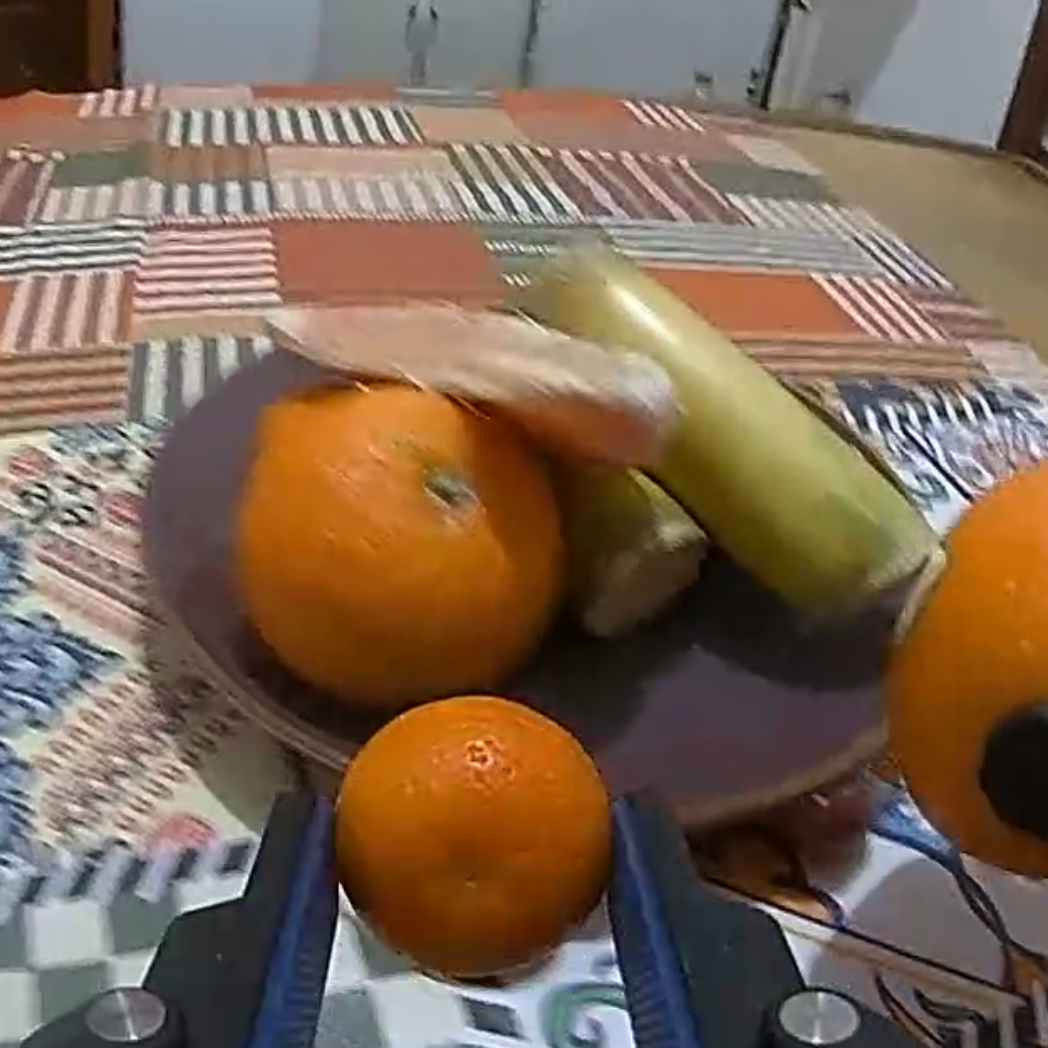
Input: If something struck the brown fruit plate seen at x=696, y=706 on its left as seen in the photo, would the brown fruit plate seen at x=696, y=706 move toward the edge or the middle of the frame?
Output: The edge.
Input: If you stood behind the camera looking the way it points, which hand would be on the side of the brown fruit plate seen at x=696, y=706: right or left?
Output: Right.
